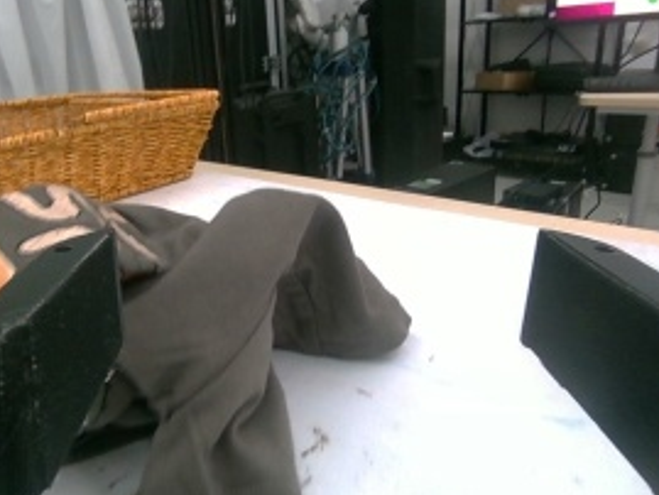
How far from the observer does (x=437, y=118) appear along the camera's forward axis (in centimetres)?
252.1

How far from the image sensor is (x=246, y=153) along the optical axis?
196.9 cm

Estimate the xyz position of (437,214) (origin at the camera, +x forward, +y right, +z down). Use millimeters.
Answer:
(425, 82, -26)

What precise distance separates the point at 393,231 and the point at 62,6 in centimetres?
182.9

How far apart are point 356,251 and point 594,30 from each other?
9.311 feet

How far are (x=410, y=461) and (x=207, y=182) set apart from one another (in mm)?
412

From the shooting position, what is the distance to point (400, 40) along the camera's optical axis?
2.290m

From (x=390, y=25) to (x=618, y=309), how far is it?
7.957ft

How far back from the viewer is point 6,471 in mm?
65

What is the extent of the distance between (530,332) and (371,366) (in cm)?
14.3

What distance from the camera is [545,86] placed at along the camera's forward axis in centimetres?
269.8

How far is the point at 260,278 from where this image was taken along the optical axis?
0.182 meters

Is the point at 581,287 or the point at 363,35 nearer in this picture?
the point at 581,287

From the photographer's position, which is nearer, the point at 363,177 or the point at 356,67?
the point at 356,67

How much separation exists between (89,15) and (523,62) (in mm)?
2177

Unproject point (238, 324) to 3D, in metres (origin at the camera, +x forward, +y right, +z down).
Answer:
(0.172, -0.030, 0.025)

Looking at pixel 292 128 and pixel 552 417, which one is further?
pixel 292 128

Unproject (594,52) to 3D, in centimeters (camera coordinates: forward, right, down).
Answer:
(270.3, 128.3, -95.4)

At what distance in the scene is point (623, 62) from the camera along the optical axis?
255.9 centimetres

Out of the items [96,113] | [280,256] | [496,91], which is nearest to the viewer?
[280,256]

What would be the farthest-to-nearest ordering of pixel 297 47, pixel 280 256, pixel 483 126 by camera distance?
pixel 483 126 → pixel 297 47 → pixel 280 256

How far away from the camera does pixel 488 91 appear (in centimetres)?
289.3

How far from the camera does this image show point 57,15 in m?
1.698
